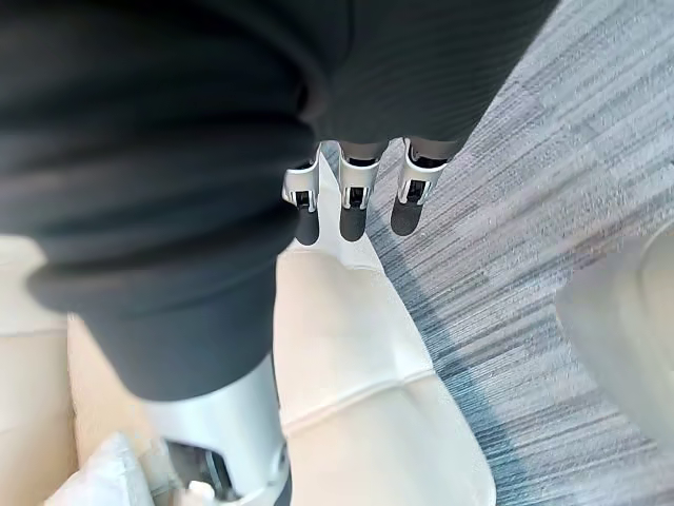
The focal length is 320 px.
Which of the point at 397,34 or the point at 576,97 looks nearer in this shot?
the point at 397,34

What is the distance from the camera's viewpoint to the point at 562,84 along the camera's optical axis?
1.849ft

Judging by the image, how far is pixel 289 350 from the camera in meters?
0.374

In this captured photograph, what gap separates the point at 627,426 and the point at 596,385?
68 millimetres

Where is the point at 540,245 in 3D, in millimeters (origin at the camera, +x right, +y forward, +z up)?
(377, 568, 37)

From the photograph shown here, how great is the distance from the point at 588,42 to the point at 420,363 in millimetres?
623

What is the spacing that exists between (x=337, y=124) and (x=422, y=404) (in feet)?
1.444

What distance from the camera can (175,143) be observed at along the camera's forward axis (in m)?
0.044

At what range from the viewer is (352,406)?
1.161 ft

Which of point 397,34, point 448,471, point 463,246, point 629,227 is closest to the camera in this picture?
point 397,34

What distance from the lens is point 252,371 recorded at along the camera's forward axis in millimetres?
68

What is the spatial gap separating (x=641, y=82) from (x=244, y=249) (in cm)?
74.1

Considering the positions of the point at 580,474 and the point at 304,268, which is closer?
the point at 304,268

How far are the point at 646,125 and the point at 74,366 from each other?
115.4 centimetres

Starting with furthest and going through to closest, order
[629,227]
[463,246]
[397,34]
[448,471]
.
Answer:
[463,246] > [629,227] > [448,471] > [397,34]

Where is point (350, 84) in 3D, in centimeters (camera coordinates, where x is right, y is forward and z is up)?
(0.4, 6.2, 3.5)

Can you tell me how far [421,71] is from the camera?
63 mm

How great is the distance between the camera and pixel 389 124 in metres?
0.078

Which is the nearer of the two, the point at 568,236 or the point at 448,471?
the point at 448,471

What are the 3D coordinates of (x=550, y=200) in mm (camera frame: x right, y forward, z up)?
(391, 563, 115)

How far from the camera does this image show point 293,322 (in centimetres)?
38.5

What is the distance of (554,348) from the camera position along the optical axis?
54.5cm

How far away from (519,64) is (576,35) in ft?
0.308
